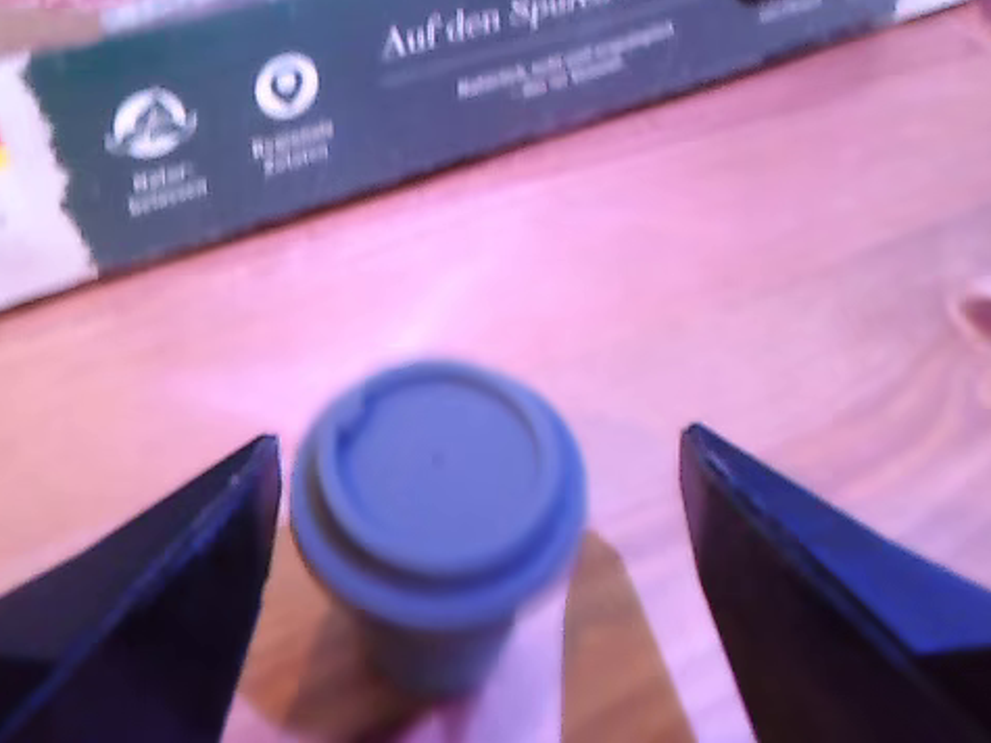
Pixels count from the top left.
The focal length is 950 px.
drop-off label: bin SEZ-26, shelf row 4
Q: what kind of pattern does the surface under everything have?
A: it has a wood grain pattern.
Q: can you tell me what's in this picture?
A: a blurry view of a blue-grey lidded cup between two dark gripper fingers on a wooden surface, with a dark box with white german text behind it.
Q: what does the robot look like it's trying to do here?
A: it looks like the gripper is lining up to grab a lidded cup.
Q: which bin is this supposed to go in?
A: it should go in bin SEZ-26.
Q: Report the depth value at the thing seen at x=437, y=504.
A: I'd estimate 4.3 inches.
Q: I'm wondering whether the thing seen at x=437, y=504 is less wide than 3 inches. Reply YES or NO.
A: YES
